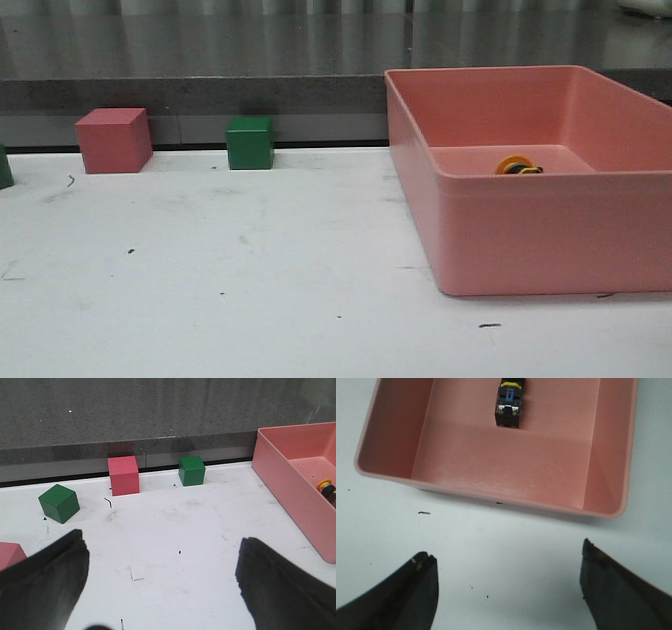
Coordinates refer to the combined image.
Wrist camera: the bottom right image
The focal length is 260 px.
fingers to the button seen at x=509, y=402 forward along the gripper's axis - 22.7 cm.
